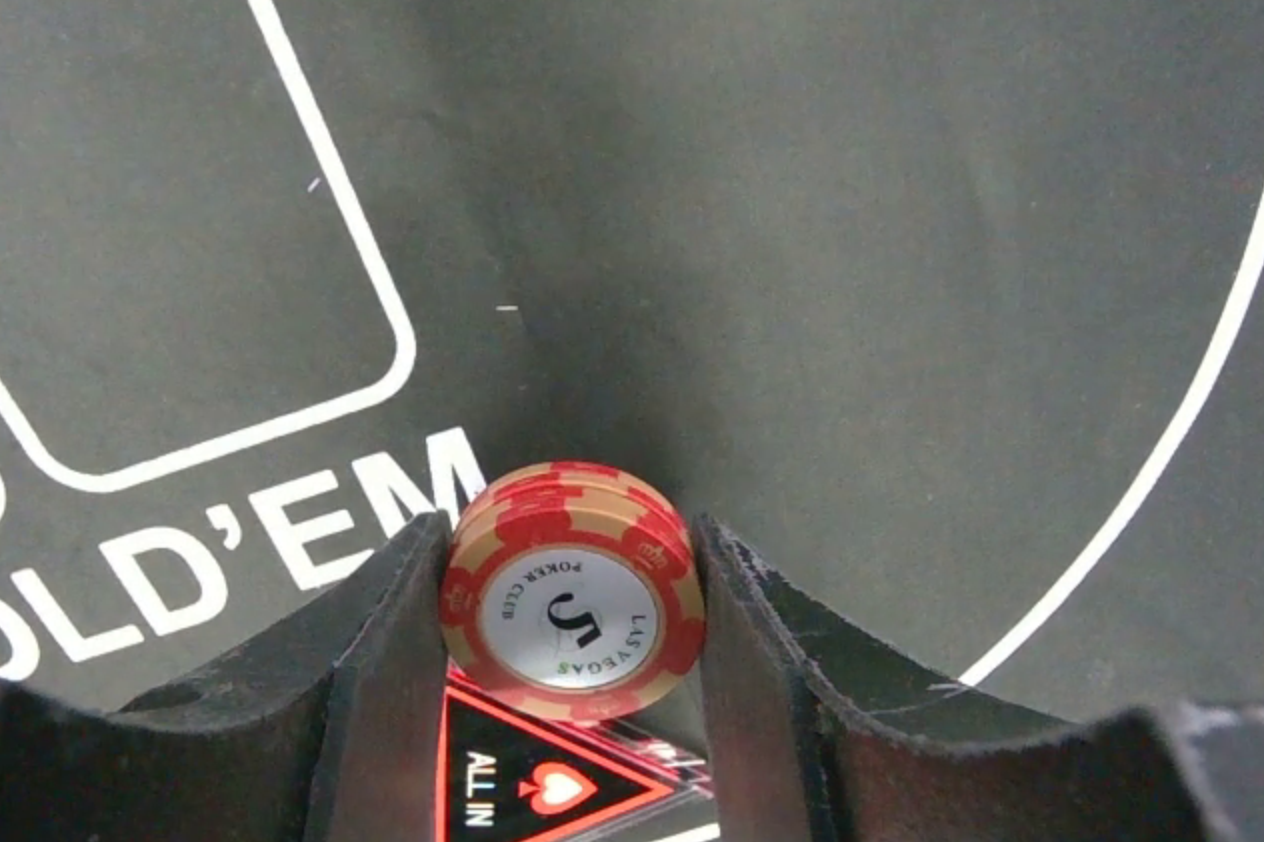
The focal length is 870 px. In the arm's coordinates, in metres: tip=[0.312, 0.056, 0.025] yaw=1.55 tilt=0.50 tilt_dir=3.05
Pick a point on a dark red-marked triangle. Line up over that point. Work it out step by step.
Dark red-marked triangle: at (533, 783)
Spot straight below the gripper: (571, 583)
Gap right in the image ≈ -0.008 m
Gap up in the image ≈ -0.055 m
Image right, in the arm's axes = (cos(yaw), sin(yaw)) = (cos(1.55), sin(1.55)) = (0.021, 1.000)
Image up, in the arm's axes = (-sin(yaw), cos(yaw)) = (-1.000, 0.021)
Move = gap right × image right + gap up × image up = -0.008 × (0.021, 1.000) + (-0.055) × (-1.000, 0.021) = (0.055, -0.009) m
Goal = tip + move = (0.312, 0.056) + (0.055, -0.009) = (0.367, 0.047) m
Length of the move = √(0.055² + (-0.009)²) = 0.056 m
Lined up already (within 0.02 m)? 0.056 ≥ 0.02, so no
